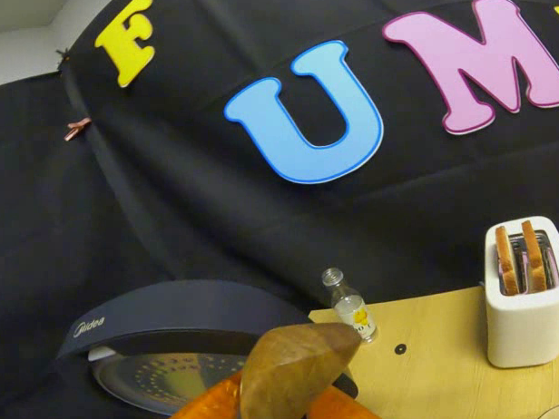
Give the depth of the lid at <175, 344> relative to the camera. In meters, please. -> 0.127 meters.
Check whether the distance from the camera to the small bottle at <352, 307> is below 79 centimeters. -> Yes.
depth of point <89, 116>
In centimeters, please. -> 80.7 centimeters.
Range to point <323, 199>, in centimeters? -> 68.7 centimeters.
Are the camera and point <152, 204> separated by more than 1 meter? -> No.
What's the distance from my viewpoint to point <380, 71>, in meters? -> 0.499 meters.
